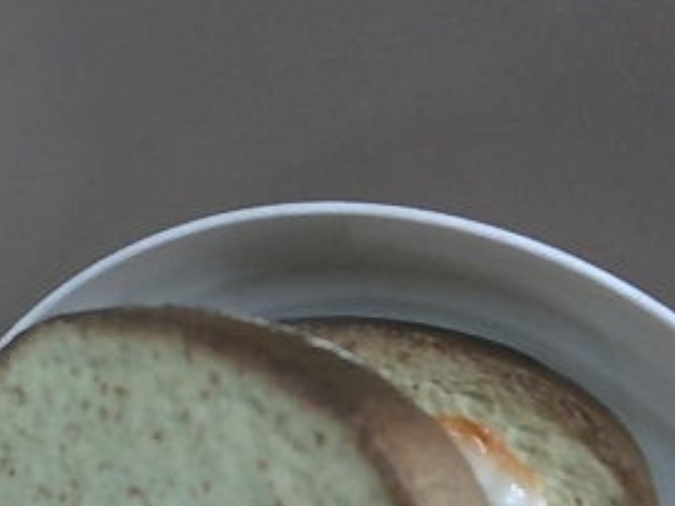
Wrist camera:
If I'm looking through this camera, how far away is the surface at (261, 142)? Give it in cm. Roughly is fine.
Approximately 23 cm.
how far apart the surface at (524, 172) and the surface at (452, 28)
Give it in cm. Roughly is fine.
It comes to 3 cm.
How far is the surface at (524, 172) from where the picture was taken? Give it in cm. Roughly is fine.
Estimated at 21 cm.
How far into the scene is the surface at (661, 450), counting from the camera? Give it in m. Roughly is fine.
Around 0.20 m.
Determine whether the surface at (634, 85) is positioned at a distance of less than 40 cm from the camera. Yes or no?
Yes
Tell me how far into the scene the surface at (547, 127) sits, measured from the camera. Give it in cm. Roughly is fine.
Approximately 21 cm.
